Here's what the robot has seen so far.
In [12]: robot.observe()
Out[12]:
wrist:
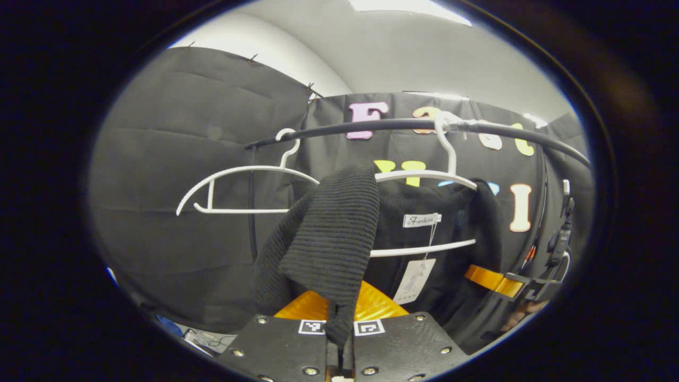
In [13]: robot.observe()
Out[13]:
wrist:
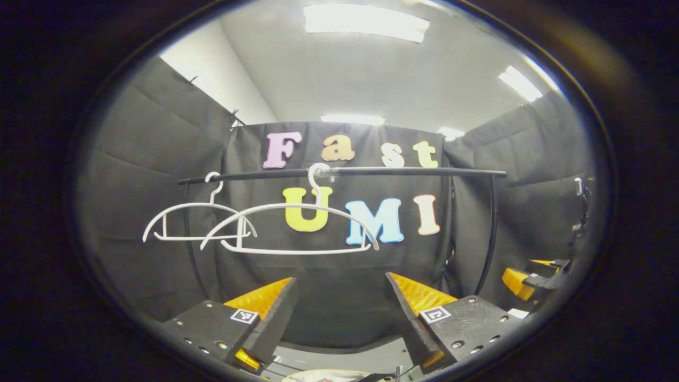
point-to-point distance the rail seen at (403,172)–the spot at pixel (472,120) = 3.394 metres
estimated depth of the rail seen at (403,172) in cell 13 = 0.328 metres
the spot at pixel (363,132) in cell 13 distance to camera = 1.217 metres
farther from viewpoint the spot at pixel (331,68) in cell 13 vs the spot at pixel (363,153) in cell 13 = The spot at pixel (331,68) in cell 13
